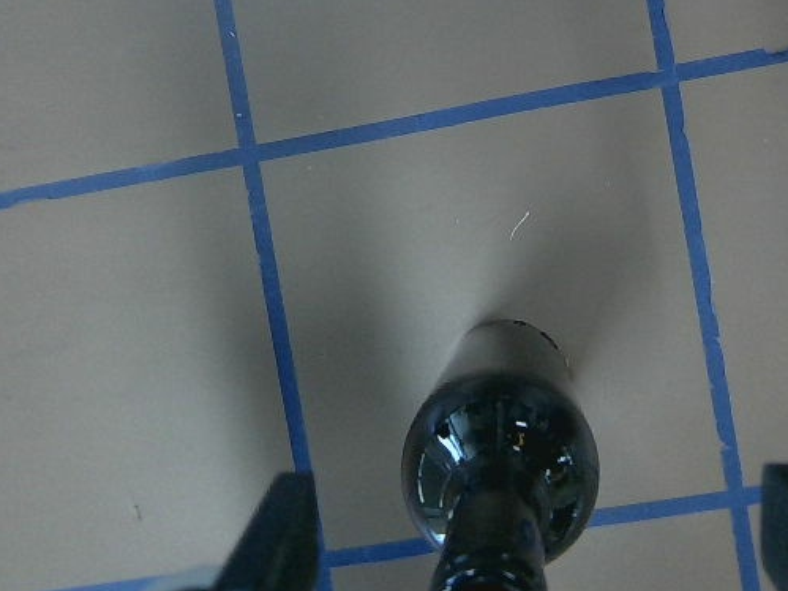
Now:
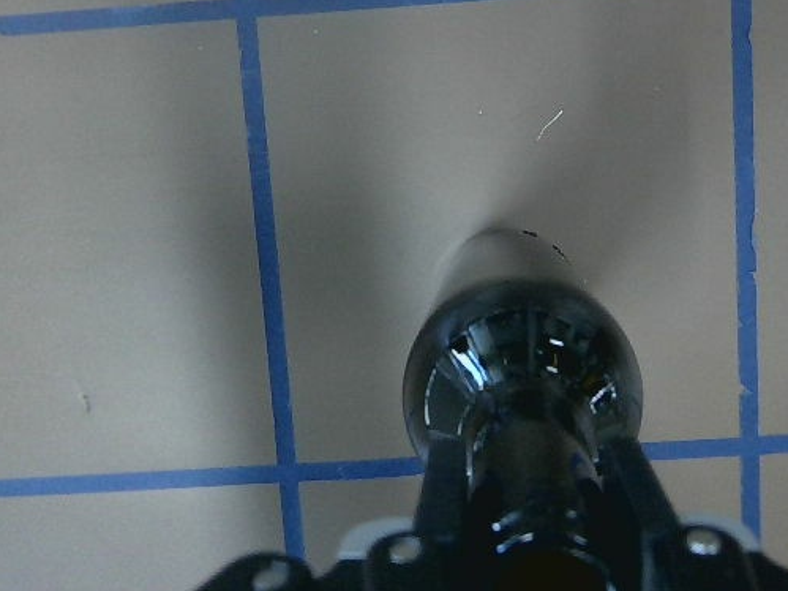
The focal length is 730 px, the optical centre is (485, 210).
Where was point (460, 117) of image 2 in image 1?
[441, 227]
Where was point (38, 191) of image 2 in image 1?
[85, 329]
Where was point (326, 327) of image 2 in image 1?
[342, 425]
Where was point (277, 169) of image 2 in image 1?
[287, 289]
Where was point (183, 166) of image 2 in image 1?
[207, 295]
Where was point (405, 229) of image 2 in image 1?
[403, 330]
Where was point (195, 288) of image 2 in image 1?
[225, 400]
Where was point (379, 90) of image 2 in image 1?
[369, 212]
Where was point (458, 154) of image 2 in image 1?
[443, 259]
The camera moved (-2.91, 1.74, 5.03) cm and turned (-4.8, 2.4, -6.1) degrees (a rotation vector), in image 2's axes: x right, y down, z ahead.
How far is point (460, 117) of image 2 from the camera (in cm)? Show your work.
Match in image 1: (441, 227)
Lens distortion: small
Without the rotation = (441, 227) rotated by (4.8, -2.4, 6.1) degrees = (412, 159)
Shift in x = 412 - 460 = -48 px
Pixels from centre = 412 - 485 = -73 px
Depth = (focal length * move right - pixels from centre * move ahead) / shift = (730 * (-2.91) - (-73) * 5.03) / (-48) = (-2124.3 - (-367.19)) / (-48) = -1757.11 / (-48) = 36.6 cm
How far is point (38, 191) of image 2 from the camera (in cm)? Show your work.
Match in image 1: (85, 329)
Lens distortion: small
Without the rotation = (85, 329) rotated by (4.8, -2.4, 6.1) degrees = (40, 224)
Shift in y = 224 - 191 = 33 px
Pixels from centre = 224 - 210 = 14 px
Depth = (focal length * move down - pixels from centre * move ahead) / shift = (730 * 1.74 - 14 * 5.03) / 33 = (1270.2 - 70.42) / 33 = 1199.78 / 33 = 36.4 cm
